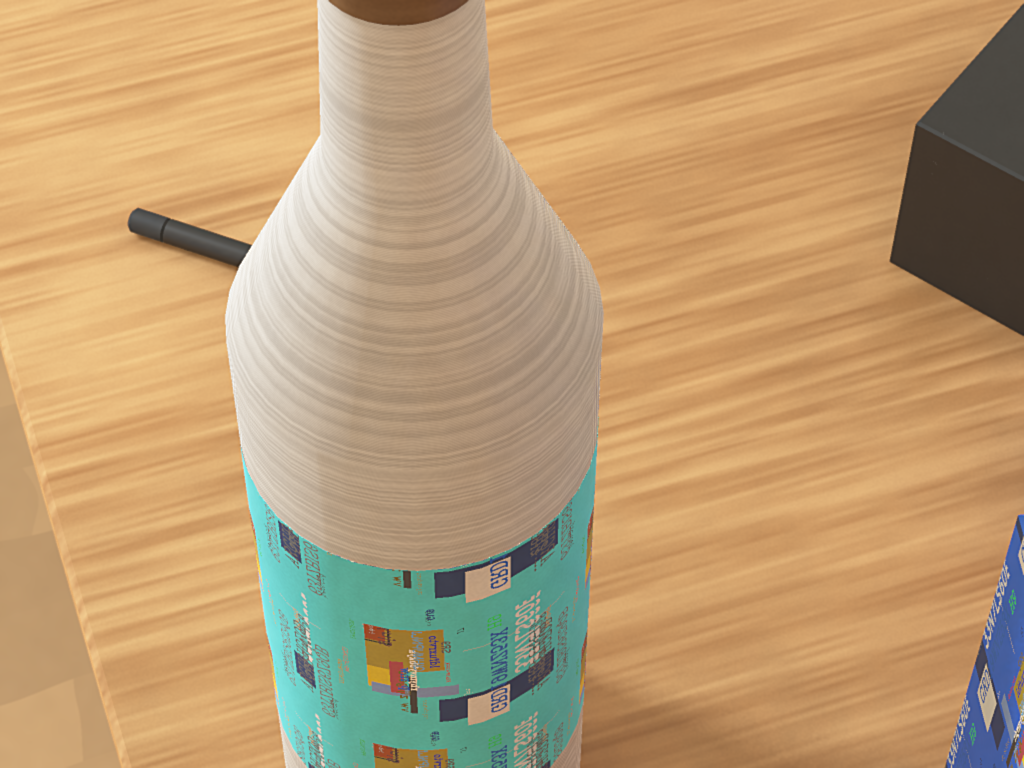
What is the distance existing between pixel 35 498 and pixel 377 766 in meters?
1.28

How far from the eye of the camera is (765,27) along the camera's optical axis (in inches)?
32.59

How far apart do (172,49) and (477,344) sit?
35.9 cm

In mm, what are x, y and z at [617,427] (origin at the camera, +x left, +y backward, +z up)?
(-30, -735, -12)

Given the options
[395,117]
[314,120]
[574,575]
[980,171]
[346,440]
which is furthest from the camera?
[314,120]

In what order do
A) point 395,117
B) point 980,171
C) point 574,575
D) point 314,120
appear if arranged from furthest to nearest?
1. point 314,120
2. point 980,171
3. point 574,575
4. point 395,117

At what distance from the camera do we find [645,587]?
704 millimetres

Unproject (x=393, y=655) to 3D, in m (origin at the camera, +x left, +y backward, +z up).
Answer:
(0.025, -0.558, -0.058)

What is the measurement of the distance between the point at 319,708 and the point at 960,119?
258 millimetres

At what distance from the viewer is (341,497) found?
1.684ft

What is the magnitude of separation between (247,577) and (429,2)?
0.990ft

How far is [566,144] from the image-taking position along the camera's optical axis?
0.80 m

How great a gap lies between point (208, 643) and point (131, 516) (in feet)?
0.15

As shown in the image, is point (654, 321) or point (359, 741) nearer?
point (359, 741)

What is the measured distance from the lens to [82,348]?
0.75 meters

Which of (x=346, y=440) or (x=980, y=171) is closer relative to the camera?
(x=346, y=440)

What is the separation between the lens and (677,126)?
803 mm

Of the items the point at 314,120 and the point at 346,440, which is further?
the point at 314,120

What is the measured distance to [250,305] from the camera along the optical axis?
0.51 meters

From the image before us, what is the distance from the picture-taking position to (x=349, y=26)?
1.445ft

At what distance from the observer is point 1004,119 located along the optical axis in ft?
2.37

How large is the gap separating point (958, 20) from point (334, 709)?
0.36 meters

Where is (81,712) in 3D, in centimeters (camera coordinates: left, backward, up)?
(28.9, -174.7, -22.0)
